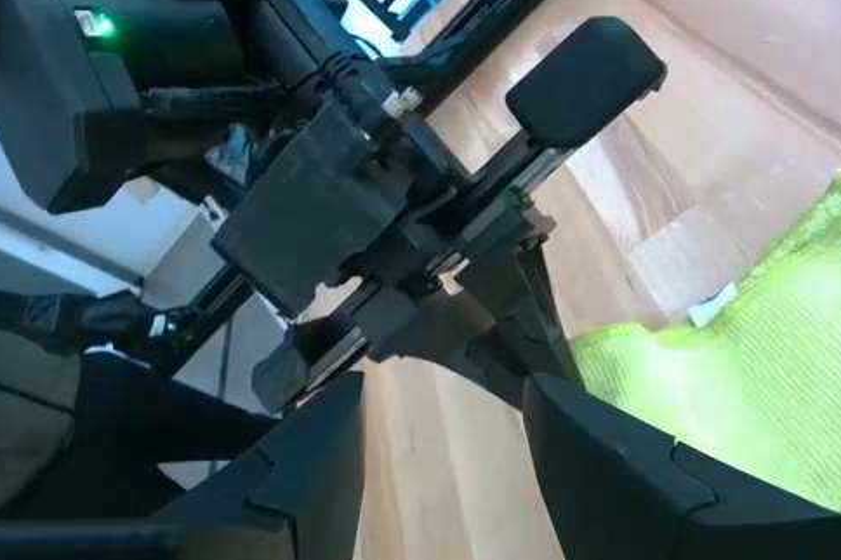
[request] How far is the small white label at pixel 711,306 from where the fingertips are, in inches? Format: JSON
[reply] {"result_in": 7.1}
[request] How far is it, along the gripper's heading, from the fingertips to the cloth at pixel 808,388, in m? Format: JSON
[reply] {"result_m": 0.082}
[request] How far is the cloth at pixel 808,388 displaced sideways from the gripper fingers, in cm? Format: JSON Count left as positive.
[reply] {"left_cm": -13.4}
